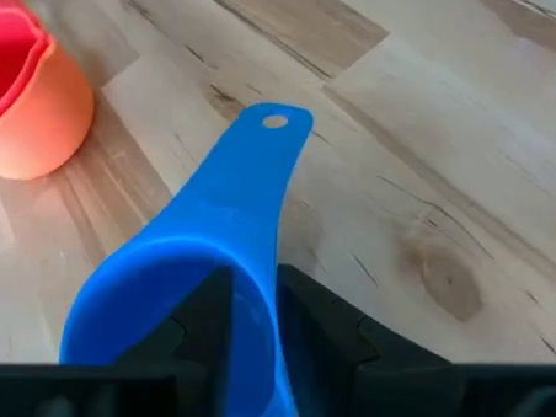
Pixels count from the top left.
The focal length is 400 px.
- State the lateral offset of the orange cup with respect to the gripper tips. [centimeters]
- left: 11.1 cm
- how far ahead along the gripper direction is the orange cup
[centimeters]
- 9.1 cm
- Measure how far the orange cup sits above or below the gripper's centerline in the wrist view. [centimeters]
- up: 4.3 cm
